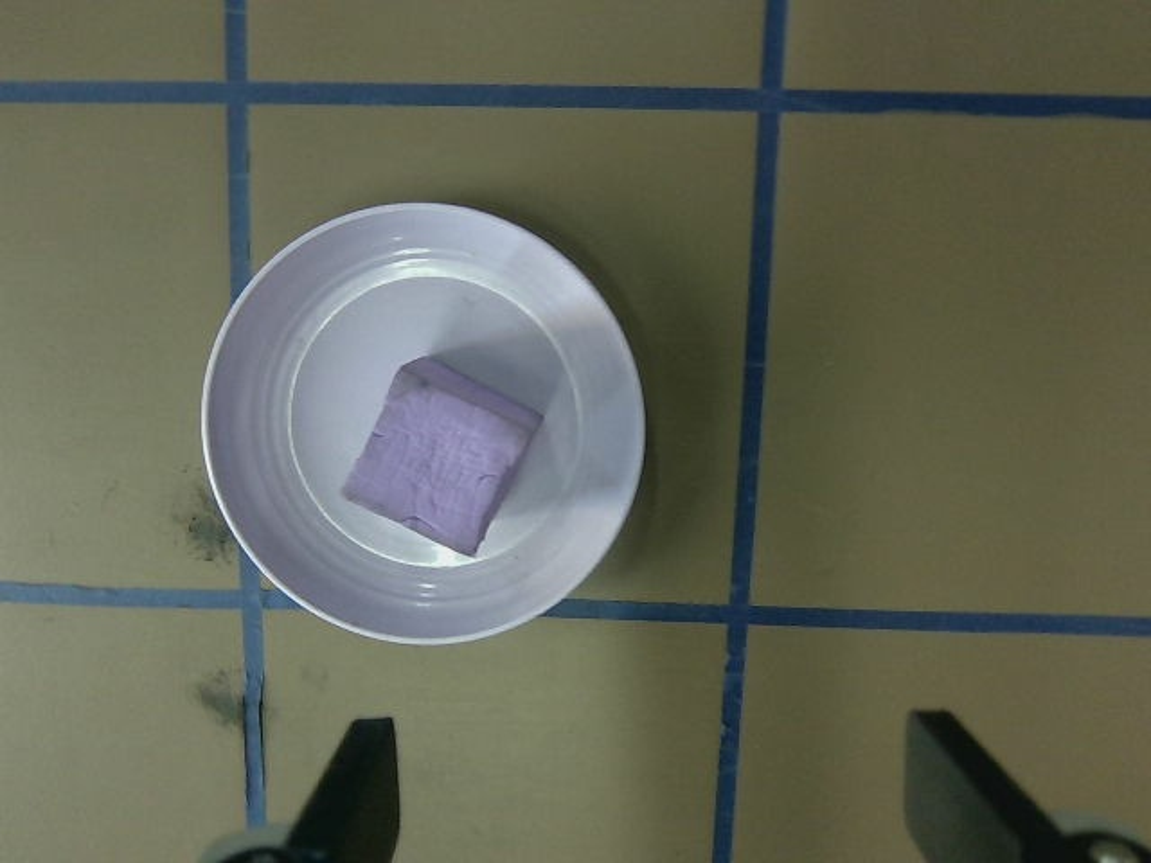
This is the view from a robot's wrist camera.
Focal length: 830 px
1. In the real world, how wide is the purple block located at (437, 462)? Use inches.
About 2.5 in
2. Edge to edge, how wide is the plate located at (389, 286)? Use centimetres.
About 19.8 cm
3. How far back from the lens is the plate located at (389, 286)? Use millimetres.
About 384 mm
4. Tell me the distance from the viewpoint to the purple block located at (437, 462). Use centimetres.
About 35.7 cm
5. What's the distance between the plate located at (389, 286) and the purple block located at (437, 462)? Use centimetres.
About 8.9 cm
